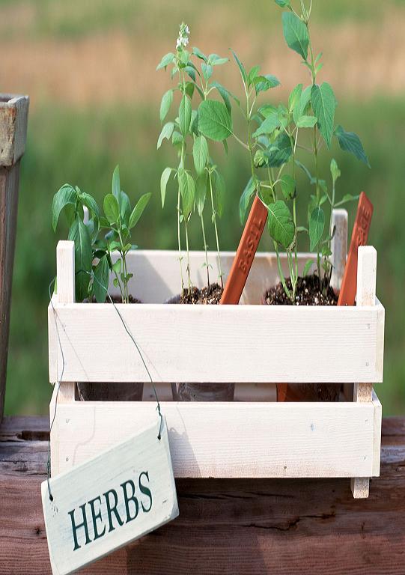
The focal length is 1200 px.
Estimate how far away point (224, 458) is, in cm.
127.0
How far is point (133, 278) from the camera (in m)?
1.505
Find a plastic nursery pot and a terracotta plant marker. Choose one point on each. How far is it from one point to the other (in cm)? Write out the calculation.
Plastic nursery pot: at (201, 387), depth ≈ 133.1 cm
Terracotta plant marker: at (354, 247), depth ≈ 132.5 cm
Offset across the image ≈ 22.9 cm
Depth offset = 133.1 - 132.5 = 0.6 cm
Straight-line distance = sqrt(offset across the image^2 + depth offset^2) = sqrt(22.9^2 + 0.6^2) = 22.9 cm
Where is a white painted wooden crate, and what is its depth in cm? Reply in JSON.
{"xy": [221, 359], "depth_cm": 124.5}
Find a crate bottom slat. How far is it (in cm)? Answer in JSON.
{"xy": [230, 436], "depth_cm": 126.3}
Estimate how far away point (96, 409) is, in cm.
125.3
